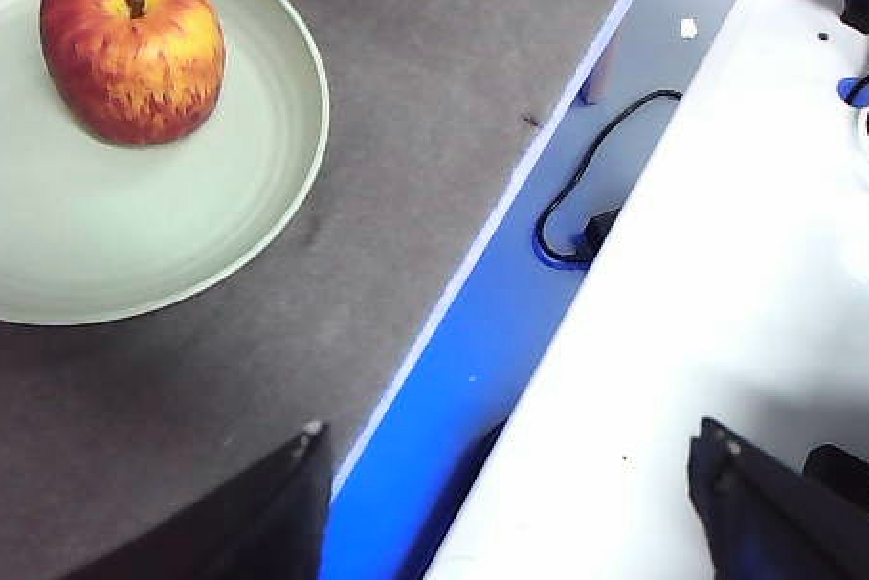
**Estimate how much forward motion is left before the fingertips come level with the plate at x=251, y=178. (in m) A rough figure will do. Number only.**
0.26

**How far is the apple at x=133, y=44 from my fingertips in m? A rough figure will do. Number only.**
0.28

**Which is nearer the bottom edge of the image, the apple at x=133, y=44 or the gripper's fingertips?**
the gripper's fingertips

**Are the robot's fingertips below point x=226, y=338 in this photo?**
yes

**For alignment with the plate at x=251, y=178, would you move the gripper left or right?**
left

